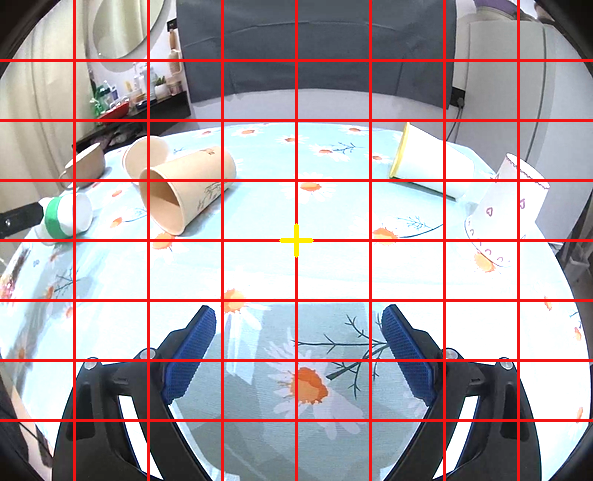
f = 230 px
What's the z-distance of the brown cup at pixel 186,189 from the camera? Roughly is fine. 171 millimetres
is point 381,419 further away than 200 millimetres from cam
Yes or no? no
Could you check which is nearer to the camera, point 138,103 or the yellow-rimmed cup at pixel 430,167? the yellow-rimmed cup at pixel 430,167
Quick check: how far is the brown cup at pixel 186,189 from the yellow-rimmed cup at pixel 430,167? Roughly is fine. 241 millimetres
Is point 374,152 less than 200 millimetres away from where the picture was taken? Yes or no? no
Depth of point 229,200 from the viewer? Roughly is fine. 230 millimetres
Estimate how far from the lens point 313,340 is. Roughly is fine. 129 millimetres
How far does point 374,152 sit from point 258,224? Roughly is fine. 220 millimetres
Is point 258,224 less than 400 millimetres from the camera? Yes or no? yes
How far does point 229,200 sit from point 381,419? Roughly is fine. 231 millimetres
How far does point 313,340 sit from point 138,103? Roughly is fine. 1234 millimetres
